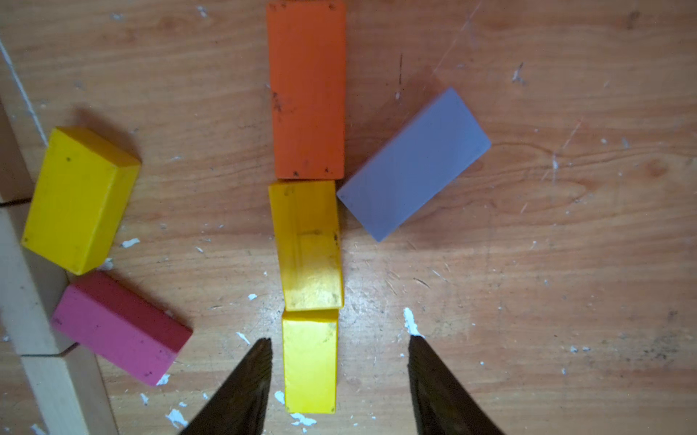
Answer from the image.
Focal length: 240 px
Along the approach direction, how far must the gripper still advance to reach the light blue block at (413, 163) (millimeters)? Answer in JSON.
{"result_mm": 36}
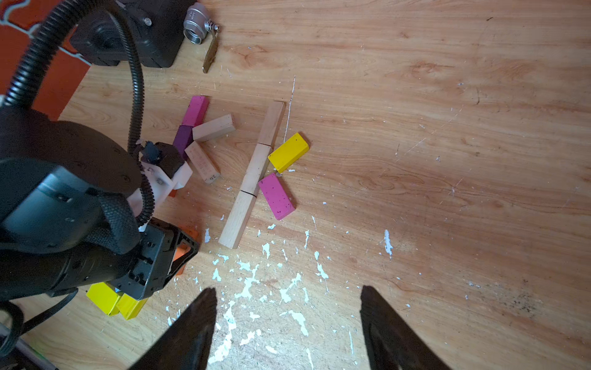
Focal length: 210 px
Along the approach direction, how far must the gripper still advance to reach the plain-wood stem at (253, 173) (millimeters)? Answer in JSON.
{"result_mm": 226}
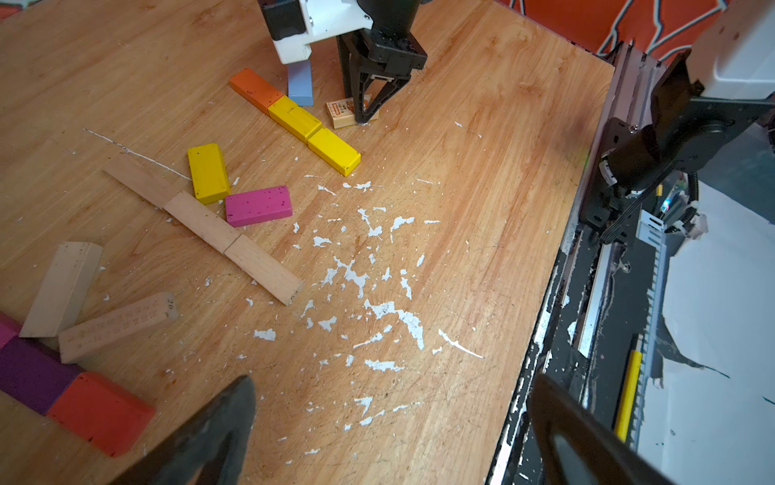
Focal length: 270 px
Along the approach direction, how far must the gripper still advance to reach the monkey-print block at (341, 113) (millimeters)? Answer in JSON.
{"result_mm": 305}
